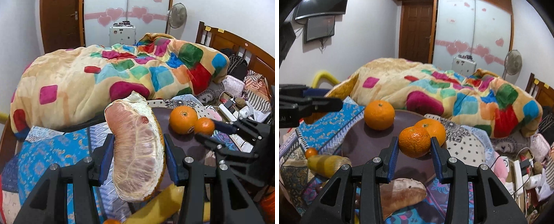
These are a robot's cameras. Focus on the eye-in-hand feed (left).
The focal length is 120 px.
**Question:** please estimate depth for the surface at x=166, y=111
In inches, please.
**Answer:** 11.2in.

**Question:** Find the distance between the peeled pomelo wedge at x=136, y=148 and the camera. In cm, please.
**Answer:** 9.9cm.

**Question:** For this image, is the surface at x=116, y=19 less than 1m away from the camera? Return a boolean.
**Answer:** False

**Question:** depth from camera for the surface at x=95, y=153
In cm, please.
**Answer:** 8.6cm.

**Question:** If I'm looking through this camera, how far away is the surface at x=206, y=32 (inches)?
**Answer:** 44.6in.

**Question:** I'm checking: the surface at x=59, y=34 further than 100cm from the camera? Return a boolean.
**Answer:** True

